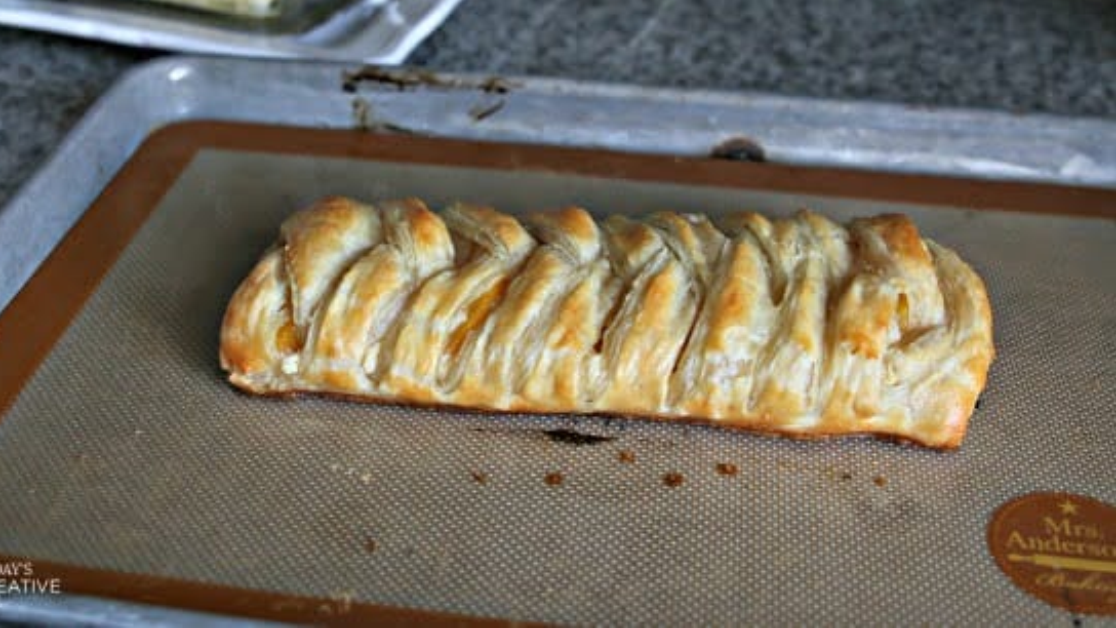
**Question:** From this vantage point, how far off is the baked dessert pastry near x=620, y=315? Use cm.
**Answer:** 70.6

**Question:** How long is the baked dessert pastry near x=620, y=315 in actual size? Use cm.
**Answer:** 27.0

